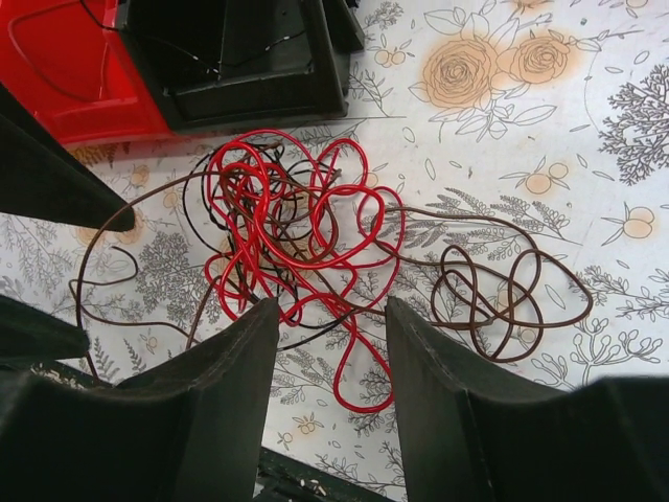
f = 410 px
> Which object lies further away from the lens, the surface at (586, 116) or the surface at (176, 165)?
The surface at (176, 165).
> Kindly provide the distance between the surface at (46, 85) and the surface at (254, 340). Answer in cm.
30.7 cm.
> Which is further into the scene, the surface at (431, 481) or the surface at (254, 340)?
The surface at (254, 340).
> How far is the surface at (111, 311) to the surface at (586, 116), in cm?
33.0 cm.
